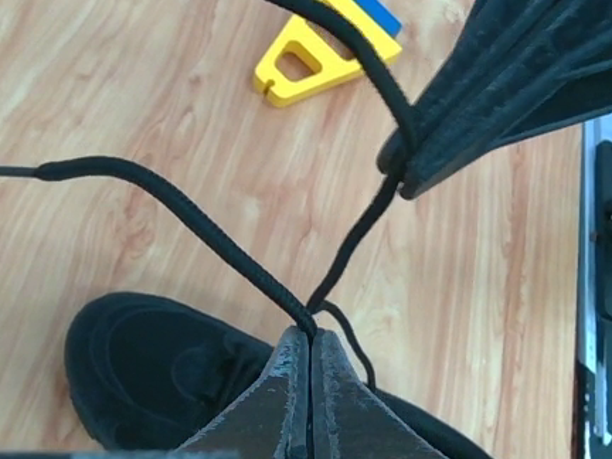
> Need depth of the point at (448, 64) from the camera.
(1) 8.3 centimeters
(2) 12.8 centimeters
(2) 12.8 centimeters
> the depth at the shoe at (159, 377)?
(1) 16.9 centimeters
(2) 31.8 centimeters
(2) 31.8 centimeters
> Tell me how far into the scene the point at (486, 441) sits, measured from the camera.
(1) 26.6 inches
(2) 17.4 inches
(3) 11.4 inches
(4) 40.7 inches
(2) 17.4 inches
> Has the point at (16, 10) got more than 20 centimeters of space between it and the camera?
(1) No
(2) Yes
(2) Yes
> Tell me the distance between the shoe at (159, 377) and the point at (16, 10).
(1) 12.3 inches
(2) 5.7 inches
(1) 12.3 inches
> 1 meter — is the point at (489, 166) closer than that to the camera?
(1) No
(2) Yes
(2) Yes
